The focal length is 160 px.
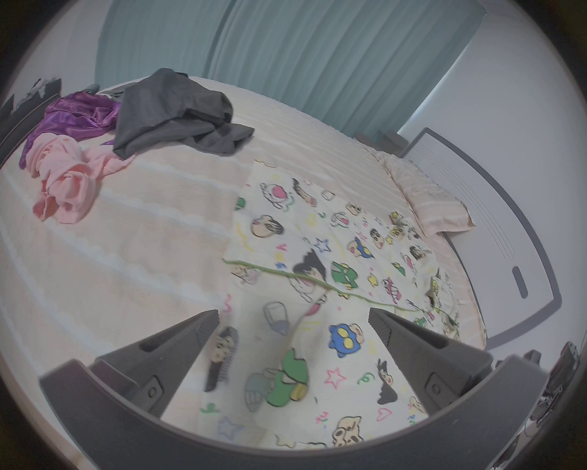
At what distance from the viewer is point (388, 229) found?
1.186 ft

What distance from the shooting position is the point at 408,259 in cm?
33.1

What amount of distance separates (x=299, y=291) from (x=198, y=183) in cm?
20.0

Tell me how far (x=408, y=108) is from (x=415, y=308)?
1.801 metres

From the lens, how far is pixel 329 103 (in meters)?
1.080

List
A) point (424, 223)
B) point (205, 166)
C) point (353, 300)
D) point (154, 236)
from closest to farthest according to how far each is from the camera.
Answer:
point (154, 236), point (353, 300), point (205, 166), point (424, 223)

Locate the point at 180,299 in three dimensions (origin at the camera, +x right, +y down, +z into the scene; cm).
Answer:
(-10.2, 5.9, 12.0)

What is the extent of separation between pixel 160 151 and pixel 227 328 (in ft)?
0.976

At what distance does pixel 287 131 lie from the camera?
0.489 meters

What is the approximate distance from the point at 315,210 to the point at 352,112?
56.91 inches

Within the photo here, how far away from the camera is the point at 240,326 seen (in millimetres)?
130

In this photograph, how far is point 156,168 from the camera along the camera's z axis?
0.183 m

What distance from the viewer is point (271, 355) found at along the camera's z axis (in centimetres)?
12.2

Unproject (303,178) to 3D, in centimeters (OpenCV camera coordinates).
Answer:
(2.1, -11.3, 30.7)

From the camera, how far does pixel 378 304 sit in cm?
20.5

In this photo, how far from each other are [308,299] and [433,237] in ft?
2.458

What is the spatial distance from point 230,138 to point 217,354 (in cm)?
31.8

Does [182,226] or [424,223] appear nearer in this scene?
[182,226]

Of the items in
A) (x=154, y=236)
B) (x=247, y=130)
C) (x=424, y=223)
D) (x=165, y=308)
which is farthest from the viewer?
(x=424, y=223)

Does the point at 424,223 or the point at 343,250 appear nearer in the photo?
the point at 343,250

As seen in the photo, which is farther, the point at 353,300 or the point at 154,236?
the point at 353,300

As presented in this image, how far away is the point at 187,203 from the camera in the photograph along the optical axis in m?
0.176

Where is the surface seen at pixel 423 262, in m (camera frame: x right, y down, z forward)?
(0.327, 0.068, 0.323)
